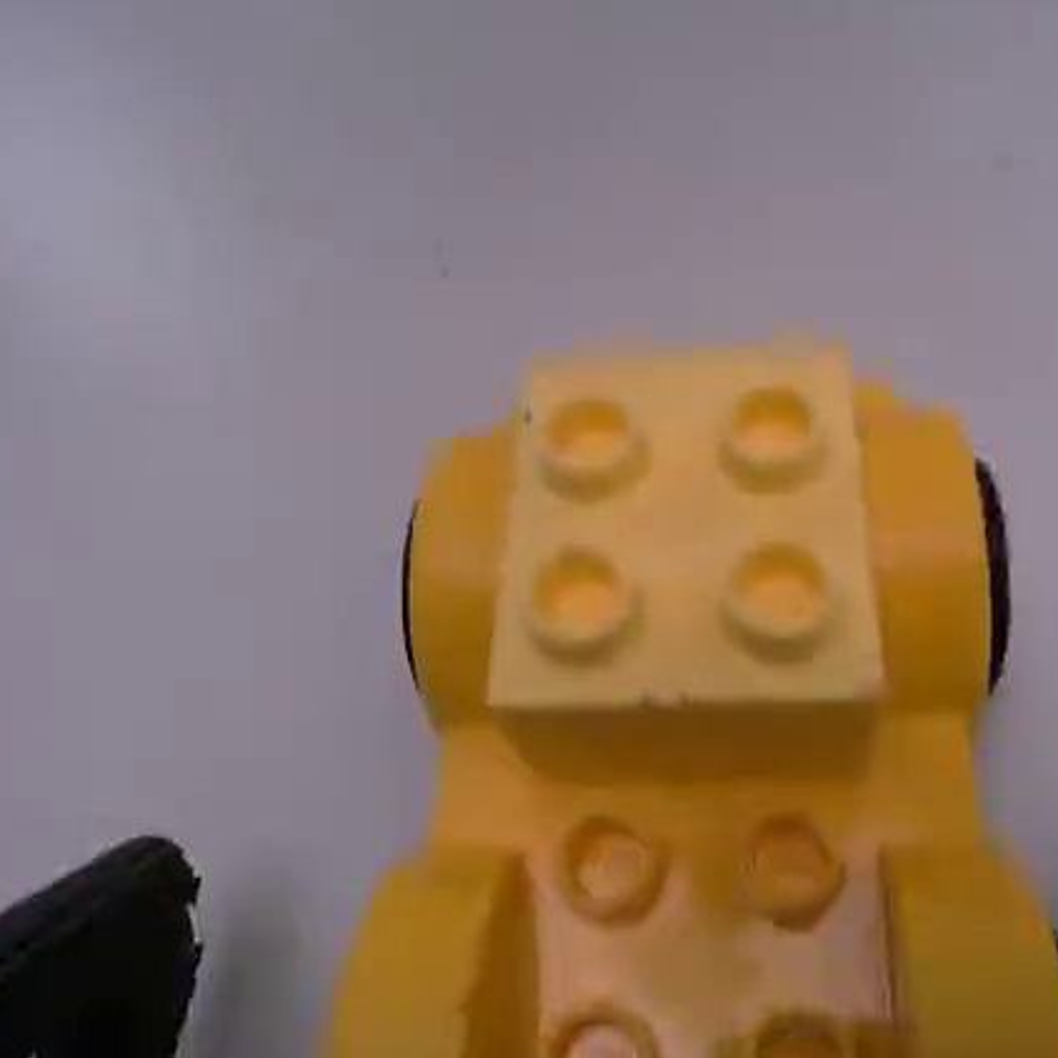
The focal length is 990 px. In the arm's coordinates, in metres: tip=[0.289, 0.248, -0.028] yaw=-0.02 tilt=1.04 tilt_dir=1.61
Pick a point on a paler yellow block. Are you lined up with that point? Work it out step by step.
Paler yellow block: pixel (676, 531)
Spot straight below the gripper: (663, 888)
Error right in the image ≈ 0.004 m
Error up in the image ≈ 0.024 m
Image right, in the arm's axes = (cos(yaw), sin(yaw)) = (cos(-0.02), sin(-0.02)) = (1.000, -0.020)
Image up, in the arm's axes = (-sin(yaw), cos(yaw)) = (0.020, 1.000)
Move = error right * image right + error up * image up = 0.004 * (1.000, -0.020) + 0.024 * (0.020, 1.000) = (0.004, 0.024) m
New position = tip + move = (0.289, 0.248) + (0.004, 0.024) = (0.293, 0.272) m
Distance to move = sqrt(0.004^2 + 0.024^2) = 0.024 m
Lined up (within 0.02 m)? 0.024 >= 0.02, so no
